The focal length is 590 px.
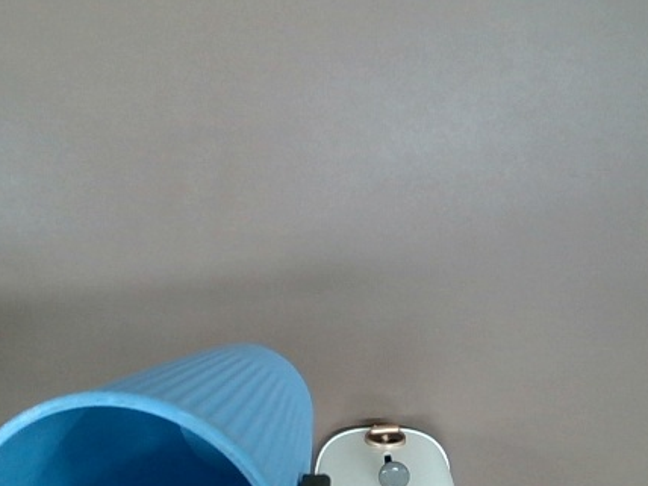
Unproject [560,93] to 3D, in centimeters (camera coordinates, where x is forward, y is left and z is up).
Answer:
(54.7, -21.9, 13.8)

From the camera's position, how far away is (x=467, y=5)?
54.5 centimetres

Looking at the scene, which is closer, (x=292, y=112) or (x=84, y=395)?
(x=84, y=395)

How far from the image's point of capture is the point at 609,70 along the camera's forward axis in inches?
21.36

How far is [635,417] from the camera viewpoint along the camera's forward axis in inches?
22.48

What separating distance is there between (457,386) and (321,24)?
1.220ft

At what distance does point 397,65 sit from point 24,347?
46.8cm

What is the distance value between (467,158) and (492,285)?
0.410ft

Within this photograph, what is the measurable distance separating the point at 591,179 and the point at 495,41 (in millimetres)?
156

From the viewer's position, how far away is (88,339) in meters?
0.60

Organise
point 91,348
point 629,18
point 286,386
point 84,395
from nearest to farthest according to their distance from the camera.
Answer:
point 84,395
point 286,386
point 629,18
point 91,348

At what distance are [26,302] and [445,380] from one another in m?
0.43

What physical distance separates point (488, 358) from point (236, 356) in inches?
16.89

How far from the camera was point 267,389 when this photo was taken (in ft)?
0.58

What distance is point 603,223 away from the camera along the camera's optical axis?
556mm

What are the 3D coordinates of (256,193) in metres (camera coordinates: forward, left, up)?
(0.574, 0.065, 0.047)

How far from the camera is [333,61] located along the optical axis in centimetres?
55.7

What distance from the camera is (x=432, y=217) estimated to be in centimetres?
56.5

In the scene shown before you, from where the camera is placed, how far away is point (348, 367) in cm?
58.5

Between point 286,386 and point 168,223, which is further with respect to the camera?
point 168,223

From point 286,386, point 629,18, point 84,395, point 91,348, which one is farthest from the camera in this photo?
point 91,348

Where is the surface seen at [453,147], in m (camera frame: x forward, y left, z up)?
(0.558, -0.122, 0.089)

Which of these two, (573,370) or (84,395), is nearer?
(84,395)
